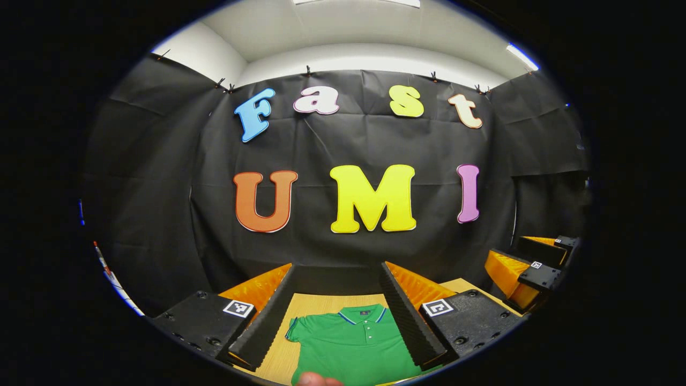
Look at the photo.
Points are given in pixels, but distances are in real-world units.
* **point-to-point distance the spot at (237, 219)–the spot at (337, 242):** 45.1 centimeters
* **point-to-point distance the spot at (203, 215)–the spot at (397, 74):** 131.3 centimeters
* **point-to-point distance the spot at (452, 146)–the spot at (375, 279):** 75.1 centimeters
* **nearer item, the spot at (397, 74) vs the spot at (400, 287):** the spot at (400, 287)
